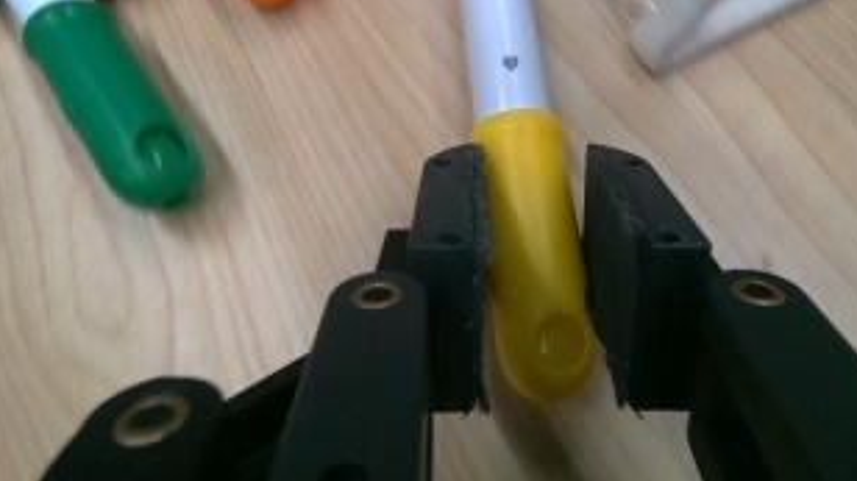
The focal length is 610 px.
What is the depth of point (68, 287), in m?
0.108
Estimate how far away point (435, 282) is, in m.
0.069
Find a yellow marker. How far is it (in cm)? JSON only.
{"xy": [543, 329], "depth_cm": 8.1}
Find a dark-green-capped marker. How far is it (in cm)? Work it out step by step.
Location: (137, 140)
Opposite edges: (76, 130), (150, 81)
Apparent size = sqrt((150 - 76)^2 + (130 - 81)^2) = 89 px
Actual size ≈ 1.5 cm
Depth = focal length * actual size / apparent size = 610 * 1.5 / 89 = 10.3 cm
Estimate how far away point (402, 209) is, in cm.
11.6
